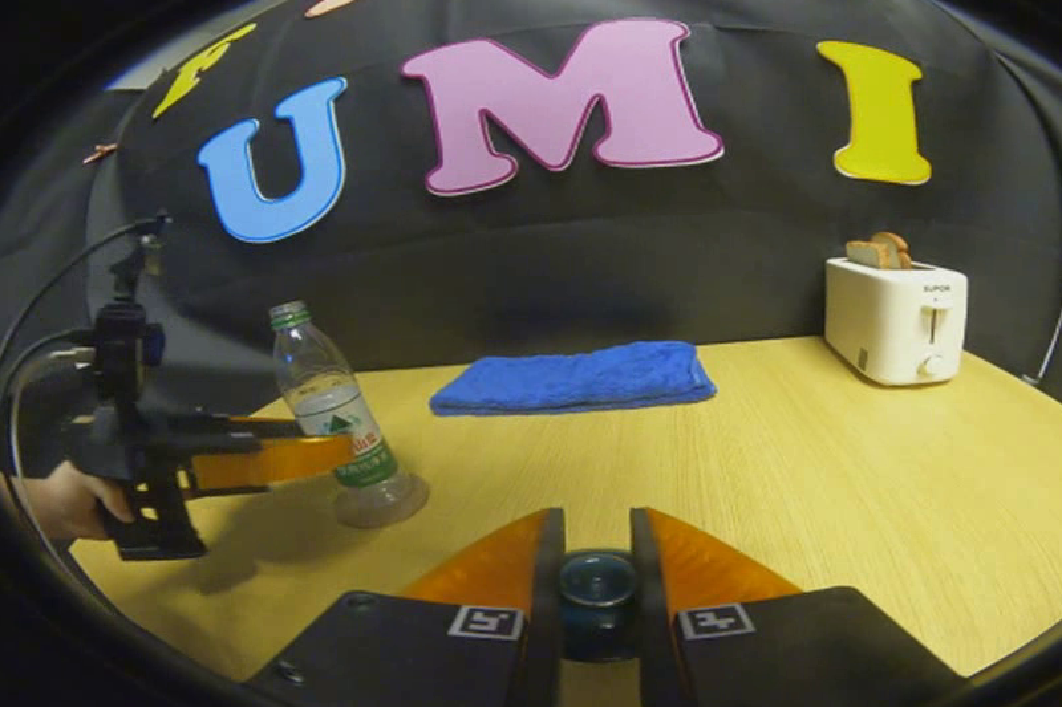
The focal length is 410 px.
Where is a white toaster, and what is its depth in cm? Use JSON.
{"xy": [895, 308], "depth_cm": 33.1}
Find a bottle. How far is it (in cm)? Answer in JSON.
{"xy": [382, 494], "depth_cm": 29.6}
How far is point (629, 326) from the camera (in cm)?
56.4
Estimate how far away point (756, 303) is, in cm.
53.0
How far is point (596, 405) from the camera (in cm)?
45.8
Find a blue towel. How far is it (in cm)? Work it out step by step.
Pixel: (636, 374)
Endpoints: (434, 395), (701, 368)
Size in the image = sqrt((701 - 434)^2 + (395 - 368)^2) = 268 px
Physical size: about 33.9 cm
Depth = focal length * physical size / size in the image = 410 * 33.9 / 268 = 51.9 cm
